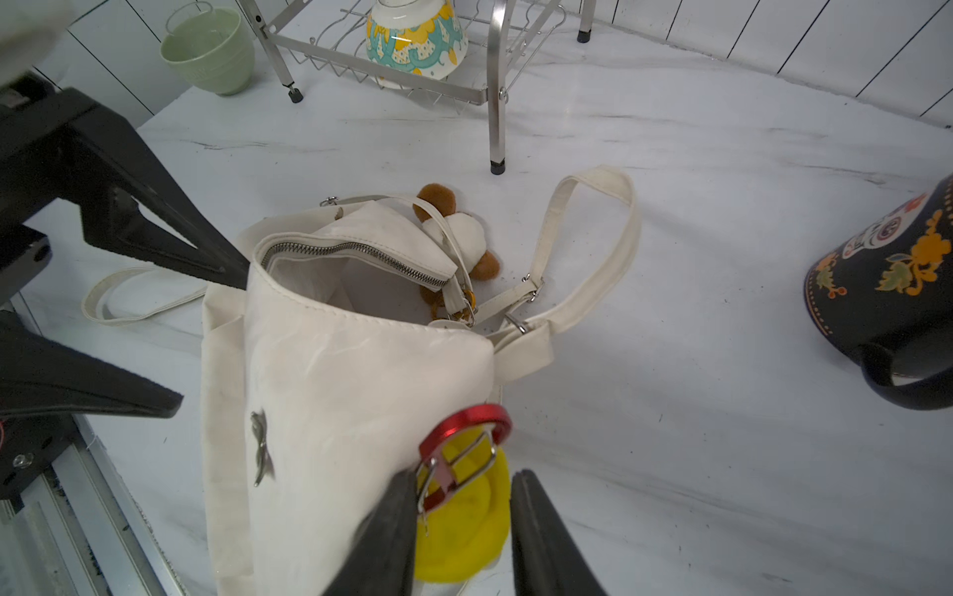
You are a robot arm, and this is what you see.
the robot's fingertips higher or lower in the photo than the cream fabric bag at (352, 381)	lower
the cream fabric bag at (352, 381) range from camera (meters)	0.10
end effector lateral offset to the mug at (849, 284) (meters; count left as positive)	-0.27
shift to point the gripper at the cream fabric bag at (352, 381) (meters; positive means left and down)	0.04, -0.02
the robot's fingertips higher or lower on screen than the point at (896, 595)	higher
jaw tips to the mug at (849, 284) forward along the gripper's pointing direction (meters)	0.15
